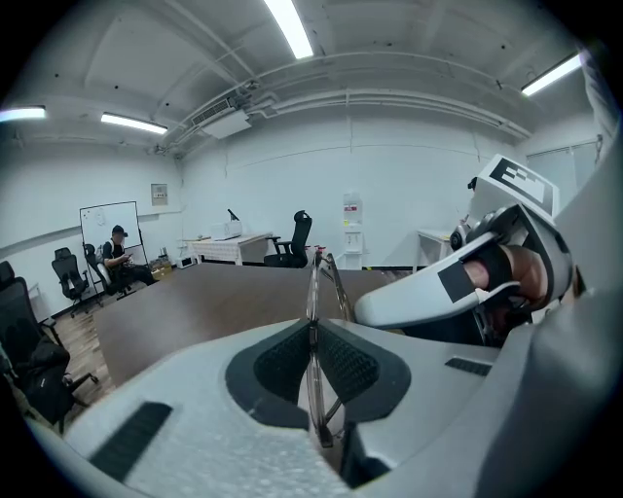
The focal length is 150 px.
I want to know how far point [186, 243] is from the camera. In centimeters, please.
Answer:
about 323.2 centimeters
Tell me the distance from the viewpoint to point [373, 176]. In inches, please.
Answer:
about 83.0 inches
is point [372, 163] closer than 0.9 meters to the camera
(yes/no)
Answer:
no
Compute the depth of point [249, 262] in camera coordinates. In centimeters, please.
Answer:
about 295.6 centimeters
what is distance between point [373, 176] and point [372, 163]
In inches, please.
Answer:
about 8.2 inches
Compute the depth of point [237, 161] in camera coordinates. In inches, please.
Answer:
about 101.2 inches
